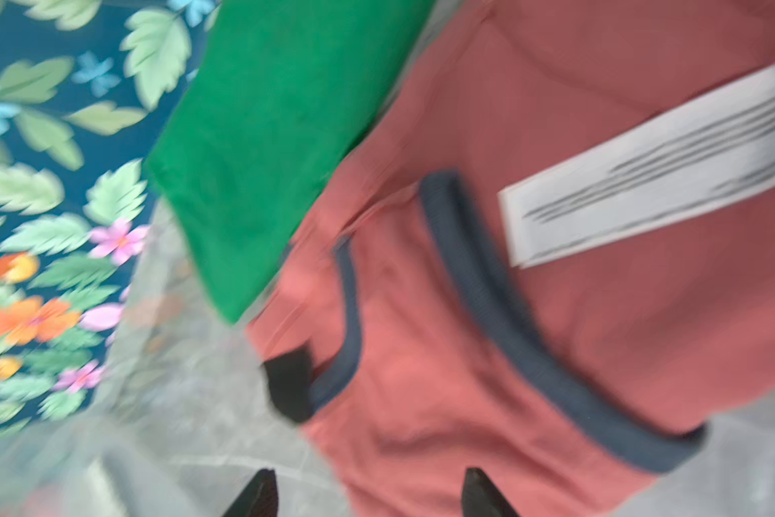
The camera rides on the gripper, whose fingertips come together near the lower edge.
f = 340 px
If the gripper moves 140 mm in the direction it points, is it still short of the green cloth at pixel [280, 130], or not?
Yes
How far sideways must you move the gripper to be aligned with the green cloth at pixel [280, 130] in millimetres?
left: 53
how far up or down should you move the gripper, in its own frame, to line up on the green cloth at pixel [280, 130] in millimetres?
up: 79
